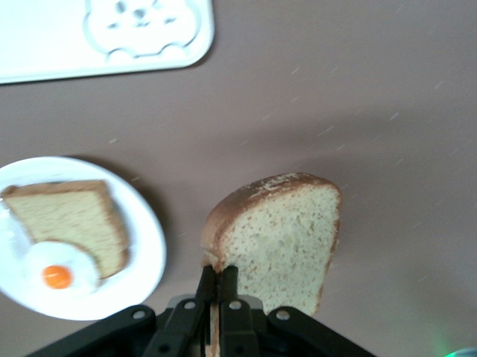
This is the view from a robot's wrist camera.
In order to be centred horizontally, the fried egg at 60,271 would have to be shifted to the right.
the way the plate at 128,288 has to move sideways to be horizontally centred in the shot: right.
